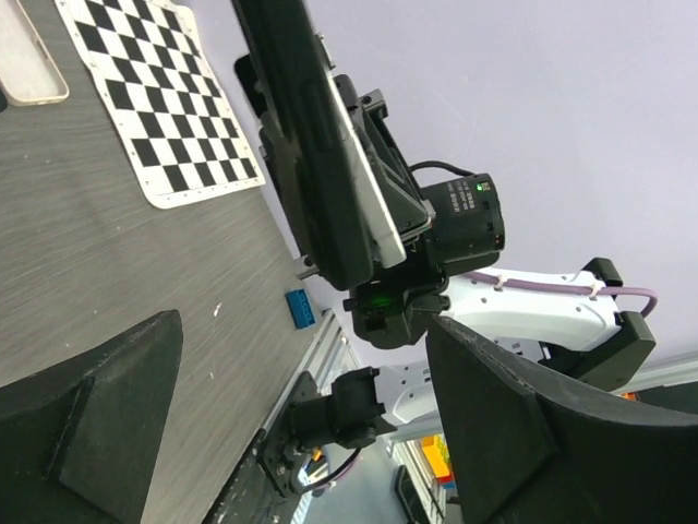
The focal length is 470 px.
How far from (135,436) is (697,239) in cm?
88.4

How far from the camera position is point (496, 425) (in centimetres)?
9.5

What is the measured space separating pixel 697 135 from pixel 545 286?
1.576 feet

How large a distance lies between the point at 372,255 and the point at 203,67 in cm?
77.7

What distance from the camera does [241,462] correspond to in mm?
532

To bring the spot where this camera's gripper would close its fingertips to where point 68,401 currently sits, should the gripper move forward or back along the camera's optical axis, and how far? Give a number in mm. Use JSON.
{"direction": "back", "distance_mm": 72}

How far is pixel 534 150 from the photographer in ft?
2.515

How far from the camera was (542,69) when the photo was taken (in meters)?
0.728

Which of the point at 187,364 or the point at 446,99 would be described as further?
the point at 446,99

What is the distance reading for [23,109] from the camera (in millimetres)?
414

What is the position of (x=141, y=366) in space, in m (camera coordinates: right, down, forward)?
(-0.050, 0.025, 0.109)

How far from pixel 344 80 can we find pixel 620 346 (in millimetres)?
359

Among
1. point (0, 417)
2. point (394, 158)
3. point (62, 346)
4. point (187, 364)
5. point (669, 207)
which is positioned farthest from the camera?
point (669, 207)

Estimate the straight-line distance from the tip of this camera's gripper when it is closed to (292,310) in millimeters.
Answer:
634

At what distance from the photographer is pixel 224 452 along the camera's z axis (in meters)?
0.508

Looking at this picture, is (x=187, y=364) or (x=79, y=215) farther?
(x=187, y=364)

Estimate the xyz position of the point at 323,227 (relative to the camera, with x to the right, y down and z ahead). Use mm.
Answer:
(-7, -10, 133)

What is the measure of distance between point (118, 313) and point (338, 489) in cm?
44.8

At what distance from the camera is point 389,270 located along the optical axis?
0.360 meters

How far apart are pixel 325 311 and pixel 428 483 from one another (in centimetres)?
49.0

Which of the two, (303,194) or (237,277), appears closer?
(303,194)

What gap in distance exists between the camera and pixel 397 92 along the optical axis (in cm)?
77.7

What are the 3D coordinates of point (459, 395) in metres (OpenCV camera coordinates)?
(0.027, 0.033, 0.118)

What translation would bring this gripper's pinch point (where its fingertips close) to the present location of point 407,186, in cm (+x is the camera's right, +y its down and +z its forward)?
(4.4, -5.7, 9.3)

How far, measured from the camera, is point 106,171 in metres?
0.488

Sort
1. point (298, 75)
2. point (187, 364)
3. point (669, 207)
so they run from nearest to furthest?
point (298, 75), point (187, 364), point (669, 207)

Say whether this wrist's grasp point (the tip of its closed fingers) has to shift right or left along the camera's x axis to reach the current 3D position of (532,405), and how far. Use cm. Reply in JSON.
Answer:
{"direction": "right", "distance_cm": 4.6}
